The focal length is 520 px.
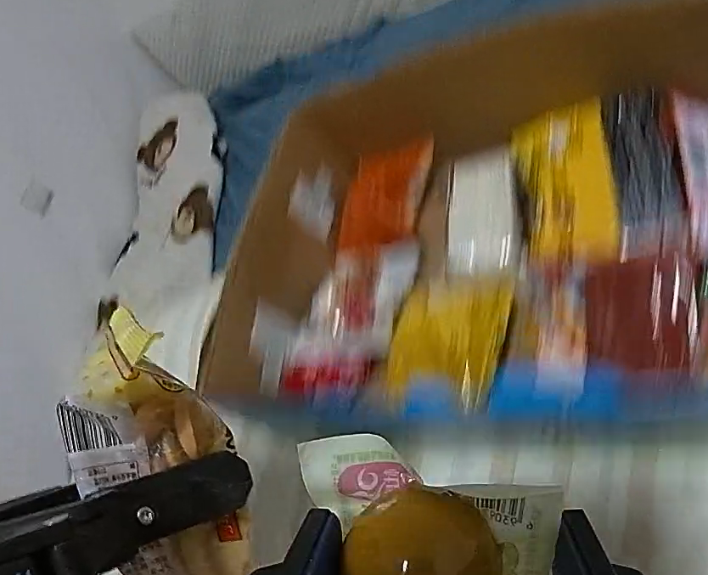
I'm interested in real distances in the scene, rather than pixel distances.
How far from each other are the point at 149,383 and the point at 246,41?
167.1cm

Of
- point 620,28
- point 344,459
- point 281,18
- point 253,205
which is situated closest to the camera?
point 344,459

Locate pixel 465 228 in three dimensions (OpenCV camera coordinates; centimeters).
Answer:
(7.2, -3.9, 33.8)

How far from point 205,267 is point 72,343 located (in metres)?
0.41

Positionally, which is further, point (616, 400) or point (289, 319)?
point (289, 319)

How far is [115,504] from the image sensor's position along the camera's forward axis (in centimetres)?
12.6

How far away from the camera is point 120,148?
1.46 metres

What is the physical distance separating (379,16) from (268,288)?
4.539 feet

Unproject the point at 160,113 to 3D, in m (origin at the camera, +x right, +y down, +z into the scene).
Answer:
(-0.602, -0.550, 1.482)

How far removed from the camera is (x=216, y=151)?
4.660 feet

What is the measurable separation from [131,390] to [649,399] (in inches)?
7.14

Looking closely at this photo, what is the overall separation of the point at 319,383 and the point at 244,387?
0.05 metres

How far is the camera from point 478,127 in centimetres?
38.3

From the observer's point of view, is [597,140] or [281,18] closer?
[597,140]

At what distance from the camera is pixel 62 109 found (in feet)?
4.27

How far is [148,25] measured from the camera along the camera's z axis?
1.54 metres

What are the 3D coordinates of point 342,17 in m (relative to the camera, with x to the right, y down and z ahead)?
(-0.067, -0.845, 1.482)

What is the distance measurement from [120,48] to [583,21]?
1.70 m

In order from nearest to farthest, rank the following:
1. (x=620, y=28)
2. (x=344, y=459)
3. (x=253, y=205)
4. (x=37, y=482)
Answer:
1. (x=344, y=459)
2. (x=620, y=28)
3. (x=253, y=205)
4. (x=37, y=482)

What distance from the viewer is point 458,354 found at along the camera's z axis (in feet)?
0.95

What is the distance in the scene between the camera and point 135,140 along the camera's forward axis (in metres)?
1.52

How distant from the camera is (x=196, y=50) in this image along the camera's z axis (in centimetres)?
161.0

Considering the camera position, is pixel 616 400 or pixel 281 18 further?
pixel 281 18
